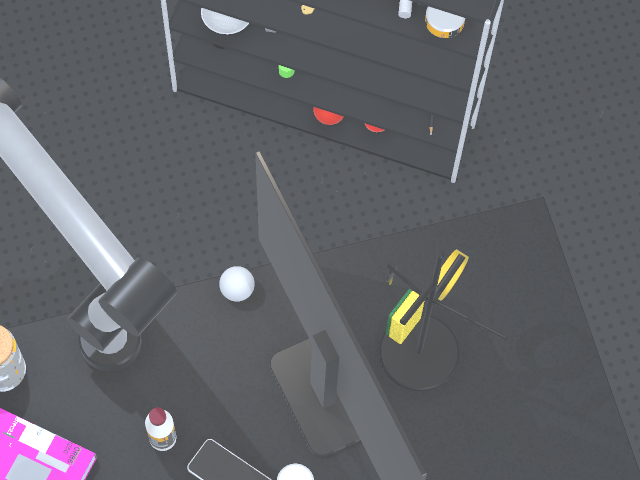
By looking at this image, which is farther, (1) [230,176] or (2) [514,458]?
(1) [230,176]

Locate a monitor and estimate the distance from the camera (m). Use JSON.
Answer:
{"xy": [338, 366], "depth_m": 2.954}

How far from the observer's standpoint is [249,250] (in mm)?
4136

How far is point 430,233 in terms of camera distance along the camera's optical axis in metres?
3.301

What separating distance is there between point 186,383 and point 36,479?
1.076ft

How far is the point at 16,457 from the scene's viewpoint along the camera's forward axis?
121.35 inches

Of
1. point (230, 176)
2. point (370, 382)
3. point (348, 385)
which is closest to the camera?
point (370, 382)

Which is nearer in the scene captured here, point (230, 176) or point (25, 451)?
point (25, 451)

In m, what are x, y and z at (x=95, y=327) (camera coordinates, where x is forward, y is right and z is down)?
(3.009, -0.398, 0.155)

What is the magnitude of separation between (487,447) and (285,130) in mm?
1362

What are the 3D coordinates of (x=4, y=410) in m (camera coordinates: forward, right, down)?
(3.117, -0.579, 0.313)

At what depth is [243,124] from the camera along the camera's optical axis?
426.7 centimetres

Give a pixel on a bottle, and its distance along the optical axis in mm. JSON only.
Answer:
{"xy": [160, 429], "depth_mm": 3021}

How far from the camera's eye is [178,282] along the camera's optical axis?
4.101 meters

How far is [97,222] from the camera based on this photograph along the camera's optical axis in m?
2.827

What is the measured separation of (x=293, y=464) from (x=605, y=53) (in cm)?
180.1

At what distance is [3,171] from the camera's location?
13.797 feet

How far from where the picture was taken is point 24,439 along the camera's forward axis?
121.86 inches

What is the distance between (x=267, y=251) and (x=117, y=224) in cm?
106.0
